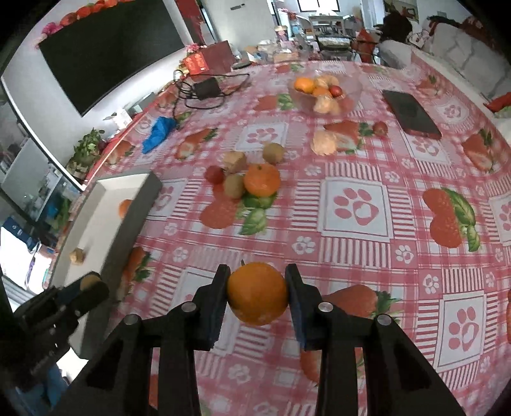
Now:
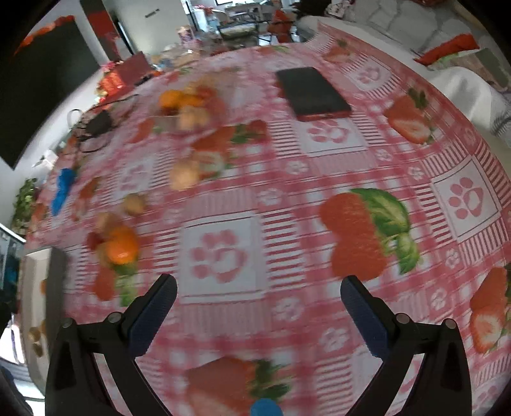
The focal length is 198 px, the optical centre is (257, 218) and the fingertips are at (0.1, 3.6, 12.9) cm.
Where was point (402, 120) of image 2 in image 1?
[474, 152]
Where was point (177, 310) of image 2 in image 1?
[319, 240]
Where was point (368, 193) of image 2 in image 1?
[451, 193]
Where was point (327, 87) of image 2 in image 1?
[423, 113]
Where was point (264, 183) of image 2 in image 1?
[387, 167]
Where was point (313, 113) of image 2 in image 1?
[416, 130]
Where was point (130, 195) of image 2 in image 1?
[274, 144]
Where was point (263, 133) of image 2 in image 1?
[381, 134]
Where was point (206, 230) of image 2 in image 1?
[347, 186]
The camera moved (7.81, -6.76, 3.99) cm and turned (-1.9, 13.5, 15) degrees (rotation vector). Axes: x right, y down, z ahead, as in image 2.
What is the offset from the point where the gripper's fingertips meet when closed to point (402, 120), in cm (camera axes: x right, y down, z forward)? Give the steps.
Same point in image 1: (474, 152)
Lens distortion: too large to triangulate
Depth by eye ≈ 17.6 cm
Right of the camera ≈ 18.3 cm
Down from the camera ≈ -12.3 cm
Offset = (right, down, depth) − fingertips = (18.3, -12.3, 17.6) − (0.1, 3.6, 12.9) = (18.2, -15.9, 4.7) cm
Between the fingers? no
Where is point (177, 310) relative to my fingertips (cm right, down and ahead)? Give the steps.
Same point in image 1: (319, 240)
Lens distortion: too large to triangulate
Depth by eye ≈ 13.7 cm
Right of the camera ≈ -6.4 cm
Down from the camera ≈ 7.3 cm
Offset = (right, down, depth) − fingertips = (-6.4, 7.3, 13.7) − (0.1, 3.6, 12.9) = (-6.5, 3.7, 0.8) cm
Between the fingers? no
